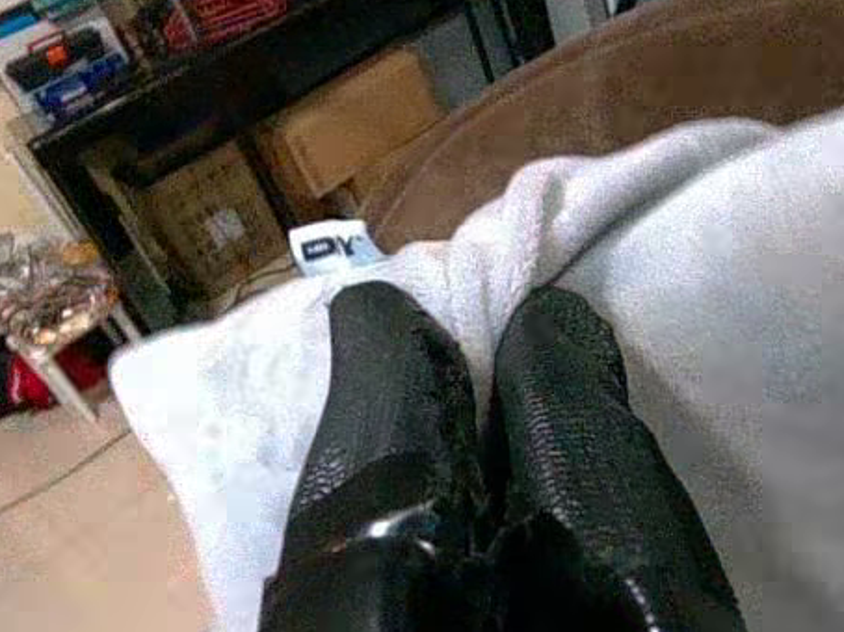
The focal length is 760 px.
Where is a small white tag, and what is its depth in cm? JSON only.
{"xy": [328, 246], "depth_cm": 13.1}
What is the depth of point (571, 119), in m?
0.698
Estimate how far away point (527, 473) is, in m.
0.066
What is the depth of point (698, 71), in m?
0.616
